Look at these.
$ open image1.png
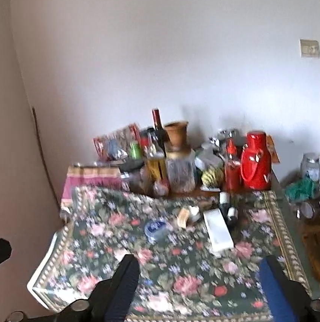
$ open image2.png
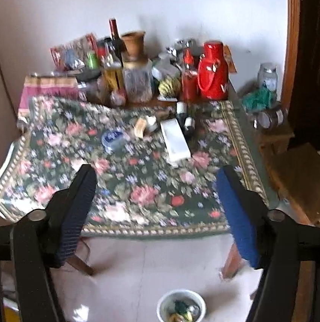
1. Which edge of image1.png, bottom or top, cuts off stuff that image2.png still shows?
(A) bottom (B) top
A
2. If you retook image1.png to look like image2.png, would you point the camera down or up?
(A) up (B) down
B
